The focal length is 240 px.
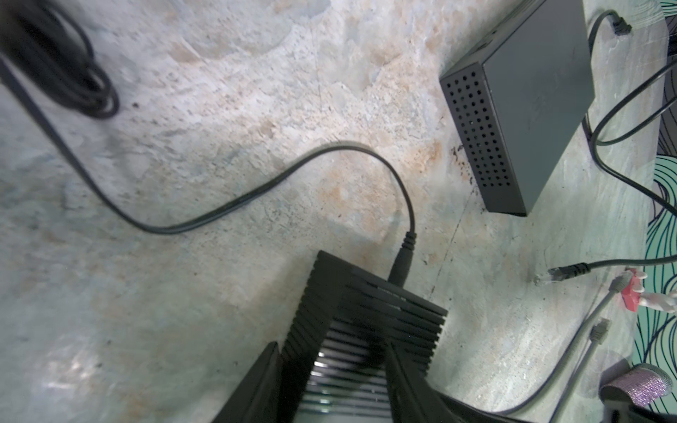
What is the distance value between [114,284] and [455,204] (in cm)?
17.7

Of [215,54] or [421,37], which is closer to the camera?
[215,54]

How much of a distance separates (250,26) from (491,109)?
0.426 feet

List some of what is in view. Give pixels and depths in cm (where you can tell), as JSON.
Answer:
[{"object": "black power lead", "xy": [401, 263]}, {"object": "switch", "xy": [366, 303], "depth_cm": 9.0}]

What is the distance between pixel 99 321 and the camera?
74mm

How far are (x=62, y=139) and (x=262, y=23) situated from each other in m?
0.075

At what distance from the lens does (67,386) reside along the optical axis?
7.1 cm

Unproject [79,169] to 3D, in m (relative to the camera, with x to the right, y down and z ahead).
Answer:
(-0.075, -0.013, 0.070)

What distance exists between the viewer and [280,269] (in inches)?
4.03

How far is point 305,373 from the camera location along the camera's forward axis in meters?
0.083

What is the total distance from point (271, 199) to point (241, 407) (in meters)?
0.065

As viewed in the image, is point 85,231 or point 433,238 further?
point 433,238

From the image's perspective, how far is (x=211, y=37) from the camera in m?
0.085

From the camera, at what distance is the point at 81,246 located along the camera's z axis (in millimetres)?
71

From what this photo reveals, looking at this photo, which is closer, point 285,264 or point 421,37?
point 285,264

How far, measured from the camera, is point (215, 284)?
0.295 ft

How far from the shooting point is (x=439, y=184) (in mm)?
151

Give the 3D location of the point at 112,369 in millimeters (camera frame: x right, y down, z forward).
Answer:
(-71, 46, 76)
